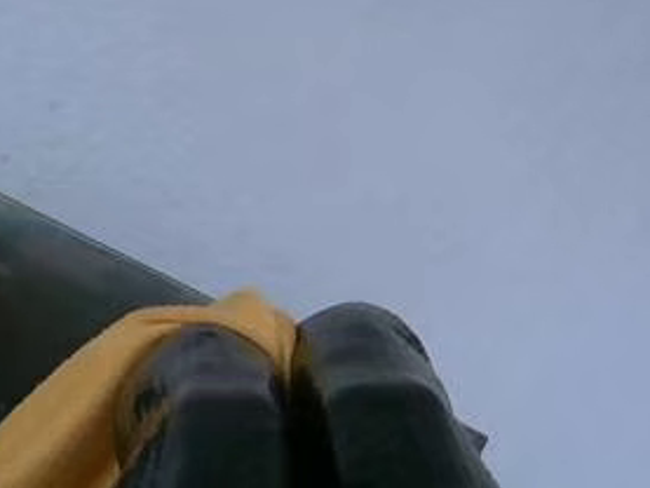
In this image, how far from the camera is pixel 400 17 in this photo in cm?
45.5

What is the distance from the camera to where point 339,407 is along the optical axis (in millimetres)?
73

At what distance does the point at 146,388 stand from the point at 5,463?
17 millimetres

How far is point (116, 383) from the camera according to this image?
90 mm

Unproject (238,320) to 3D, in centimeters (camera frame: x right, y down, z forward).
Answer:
(-0.9, 0.8, 9.6)

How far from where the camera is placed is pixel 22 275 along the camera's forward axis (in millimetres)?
357

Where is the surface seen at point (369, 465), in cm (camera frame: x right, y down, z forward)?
(0.3, 1.5, 6.5)

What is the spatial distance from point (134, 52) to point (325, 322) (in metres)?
0.362

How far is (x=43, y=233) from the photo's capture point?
37.5cm

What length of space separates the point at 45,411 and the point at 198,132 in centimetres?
36.5

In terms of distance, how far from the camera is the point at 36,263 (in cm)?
36.3

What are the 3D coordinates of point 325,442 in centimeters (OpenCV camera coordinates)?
(0.0, 1.5, 7.1)

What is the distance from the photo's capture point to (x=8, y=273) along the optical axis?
0.355 meters

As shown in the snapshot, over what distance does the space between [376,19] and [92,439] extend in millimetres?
388

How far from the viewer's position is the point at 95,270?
380mm

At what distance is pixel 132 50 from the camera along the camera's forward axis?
432mm
